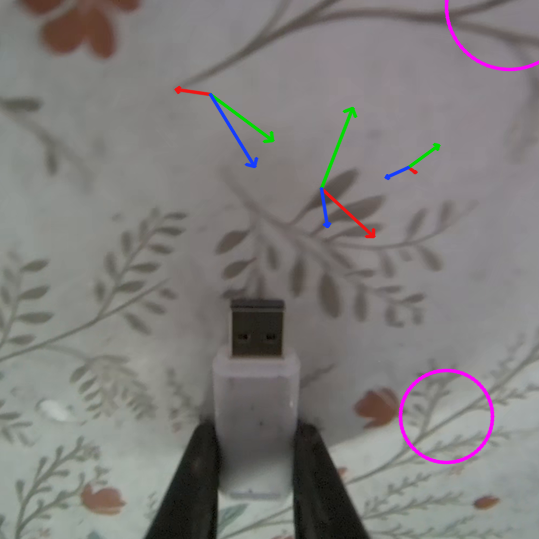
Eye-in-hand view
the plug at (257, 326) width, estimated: 0.020 metres
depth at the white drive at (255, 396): 0.084 metres
